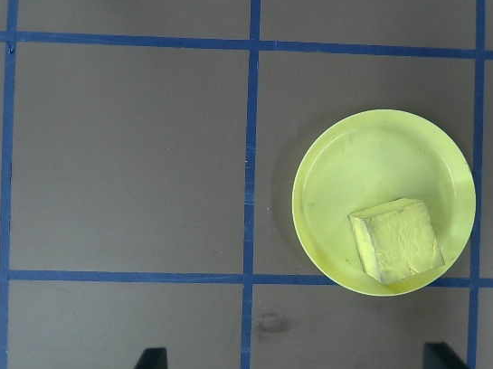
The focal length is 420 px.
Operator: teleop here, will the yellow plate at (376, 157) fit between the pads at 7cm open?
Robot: no
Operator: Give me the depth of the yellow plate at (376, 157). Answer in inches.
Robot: The yellow plate at (376, 157) lies at roughly 16.8in from the camera.
